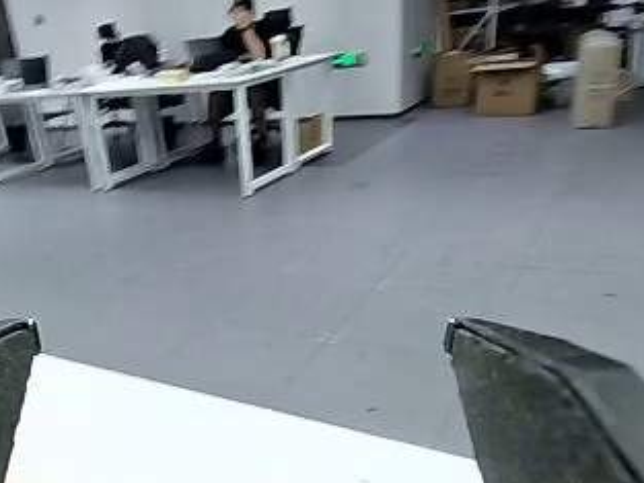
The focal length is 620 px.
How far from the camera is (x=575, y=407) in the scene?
7.6 centimetres

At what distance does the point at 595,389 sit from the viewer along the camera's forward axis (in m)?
0.077

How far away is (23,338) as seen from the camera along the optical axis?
9.4cm

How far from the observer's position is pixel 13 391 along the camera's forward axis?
0.283 feet
